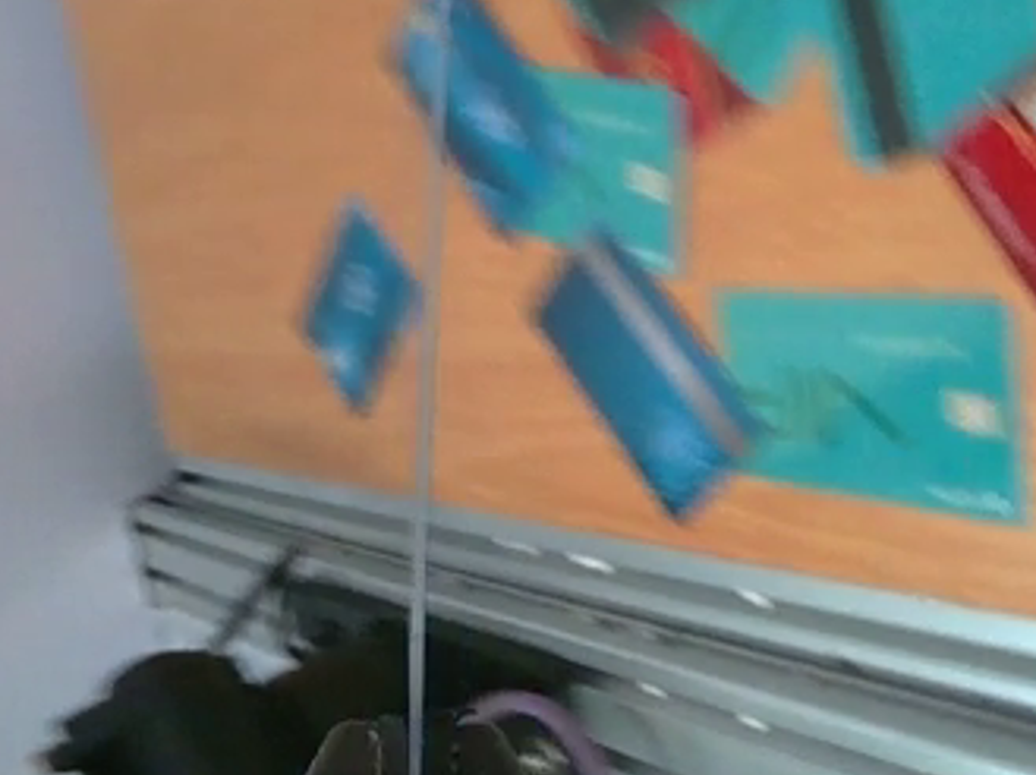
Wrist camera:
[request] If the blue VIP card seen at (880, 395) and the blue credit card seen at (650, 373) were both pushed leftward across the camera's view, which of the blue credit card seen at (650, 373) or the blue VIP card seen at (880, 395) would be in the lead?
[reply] the blue credit card
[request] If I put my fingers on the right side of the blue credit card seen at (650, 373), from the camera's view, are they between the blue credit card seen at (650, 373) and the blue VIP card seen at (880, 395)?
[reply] yes
